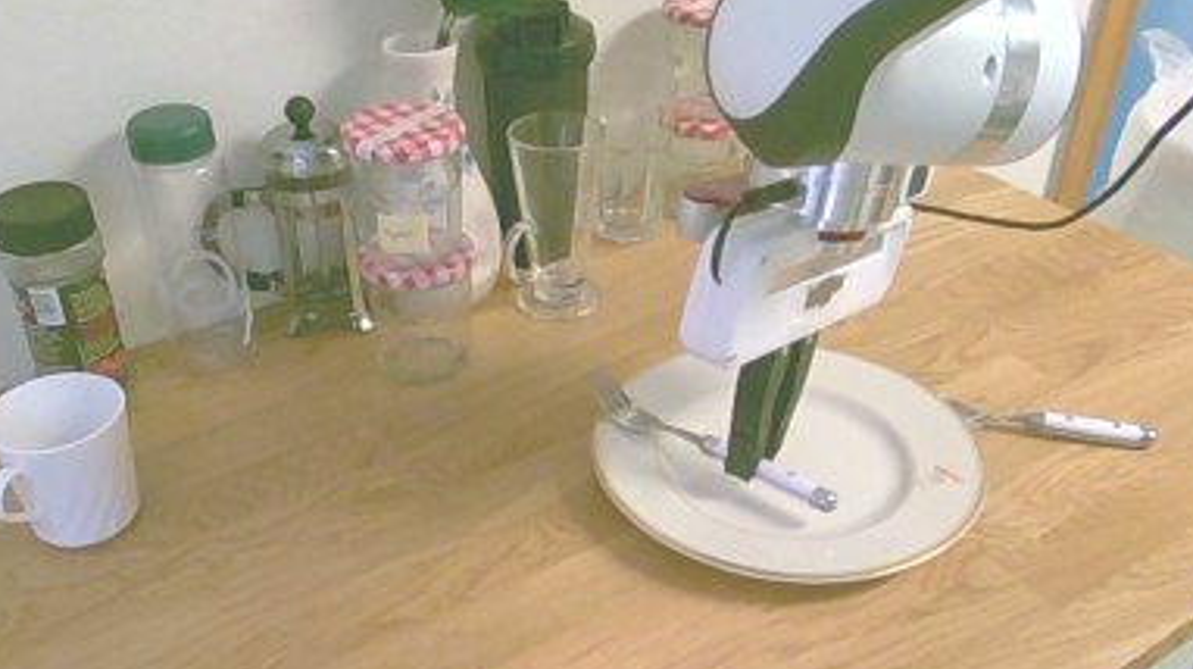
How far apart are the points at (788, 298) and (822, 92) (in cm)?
18.8
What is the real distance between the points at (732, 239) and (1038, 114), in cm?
15.6
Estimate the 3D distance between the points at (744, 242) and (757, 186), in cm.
5.8
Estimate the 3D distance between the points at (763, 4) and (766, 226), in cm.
15.2
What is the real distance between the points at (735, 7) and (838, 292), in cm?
24.0
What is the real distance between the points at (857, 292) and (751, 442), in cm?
11.3
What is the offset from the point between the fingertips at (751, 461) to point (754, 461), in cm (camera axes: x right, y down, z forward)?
0.0, 0.0, -1.3
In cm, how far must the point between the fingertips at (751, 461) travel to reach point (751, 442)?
2.2
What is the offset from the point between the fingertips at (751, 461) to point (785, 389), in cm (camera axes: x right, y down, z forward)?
1.6, -4.5, -2.9
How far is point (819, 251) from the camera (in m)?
0.69
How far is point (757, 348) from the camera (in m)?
0.68
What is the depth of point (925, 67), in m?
0.53
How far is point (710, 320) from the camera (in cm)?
65.4
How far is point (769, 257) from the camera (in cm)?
64.8
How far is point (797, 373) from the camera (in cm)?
75.5
